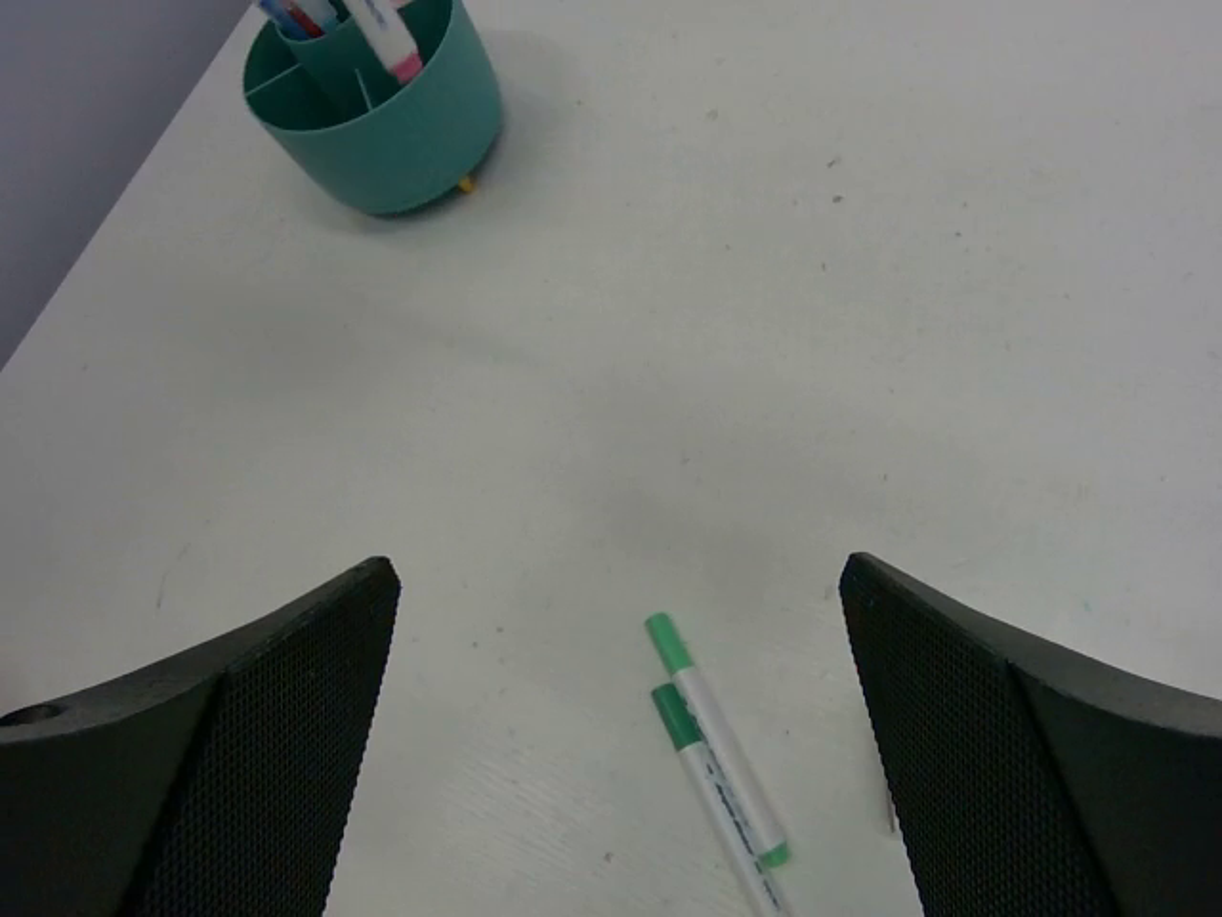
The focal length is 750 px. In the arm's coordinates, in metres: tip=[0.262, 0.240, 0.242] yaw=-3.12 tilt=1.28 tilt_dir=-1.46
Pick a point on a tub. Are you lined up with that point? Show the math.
Tub: pixel (390, 125)
Where the gripper would land, going straight down: (756, 689)
Gap right in the image ≈ -0.185 m
Gap up in the image ≈ 0.316 m
Image right, in the arm's axes = (cos(yaw), sin(yaw)) = (cos(-3.12), sin(-3.12)) = (-1.000, -0.022)
Image up, in the arm's axes = (-sin(yaw), cos(yaw)) = (0.022, -1.000)
Move = gap right · image right + gap up · image up = -0.185 · (-1.000, -0.022) + 0.316 · (0.022, -1.000) = (0.192, -0.312) m
Target = tip + move = (0.262, 0.240) + (0.192, -0.312) = (0.454, -0.072) m
Length of the move = √(0.192² + (-0.312)²) = 0.366 m
Lined up (within 0.02 m)? 0.366 ≥ 0.02, so no
